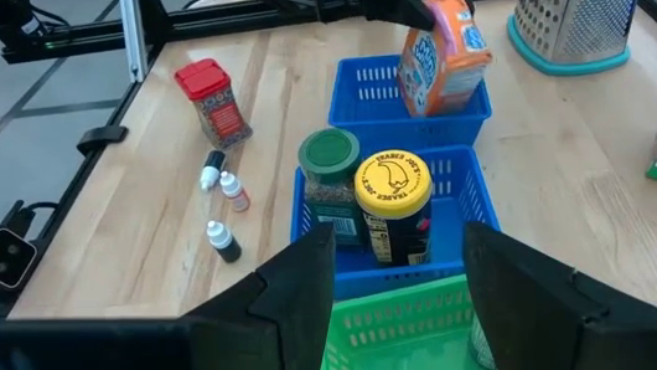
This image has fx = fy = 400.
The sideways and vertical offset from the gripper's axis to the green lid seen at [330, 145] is 3.2 centimetres left and 2.8 centimetres down.
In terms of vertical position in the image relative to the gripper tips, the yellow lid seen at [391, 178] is further up.
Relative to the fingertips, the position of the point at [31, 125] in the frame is higher.
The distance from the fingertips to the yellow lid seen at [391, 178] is 15.0 centimetres.
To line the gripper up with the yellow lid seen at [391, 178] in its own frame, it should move 0.9 centimetres right and 3.9 centimetres down.
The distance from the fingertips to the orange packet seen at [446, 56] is 22.8 centimetres.
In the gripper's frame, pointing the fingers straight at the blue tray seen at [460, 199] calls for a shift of 7.9 centimetres right and 9.4 centimetres down.
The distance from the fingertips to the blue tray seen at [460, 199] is 26.2 centimetres.
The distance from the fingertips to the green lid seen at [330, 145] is 18.3 centimetres.
